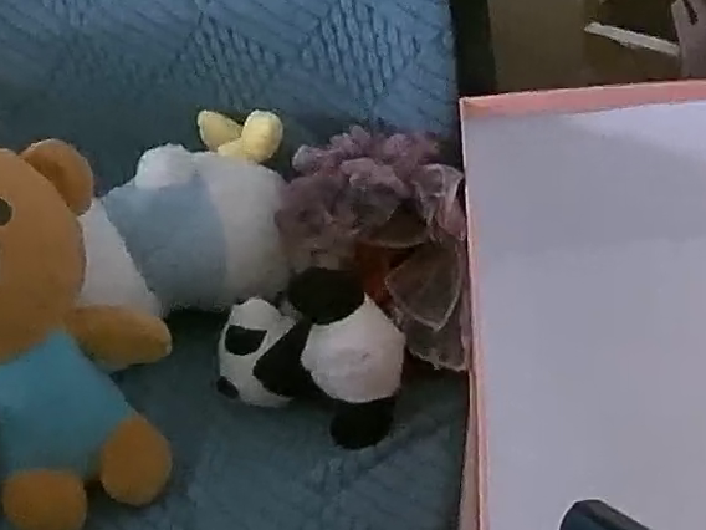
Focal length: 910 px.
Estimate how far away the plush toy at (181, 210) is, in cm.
53.9
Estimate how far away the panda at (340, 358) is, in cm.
51.0
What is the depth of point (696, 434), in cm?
44.0
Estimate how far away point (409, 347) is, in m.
0.491
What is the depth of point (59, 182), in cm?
45.3
